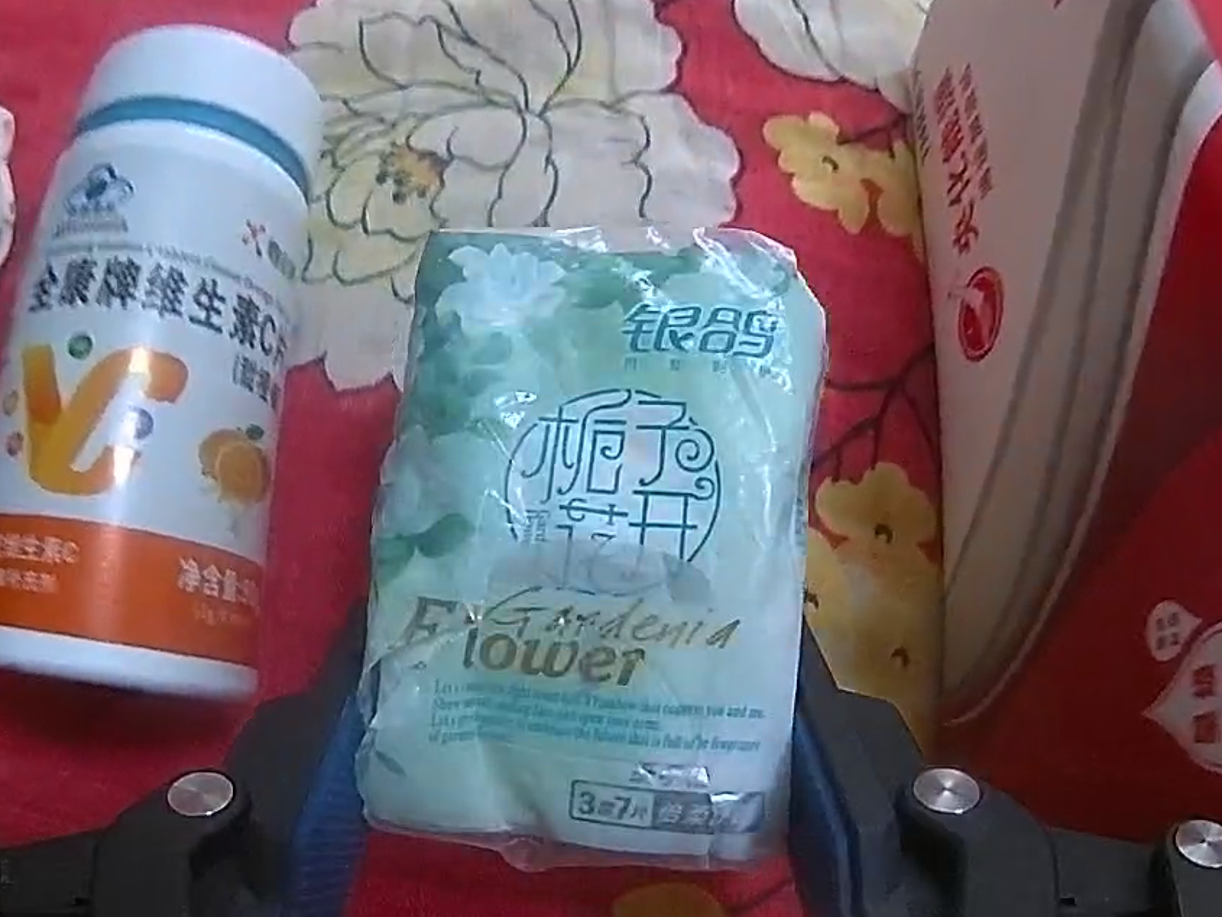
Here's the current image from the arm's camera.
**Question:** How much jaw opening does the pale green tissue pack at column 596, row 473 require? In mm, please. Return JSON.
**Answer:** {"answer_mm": 49}

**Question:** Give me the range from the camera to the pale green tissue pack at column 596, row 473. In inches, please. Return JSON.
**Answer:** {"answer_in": 3.9}

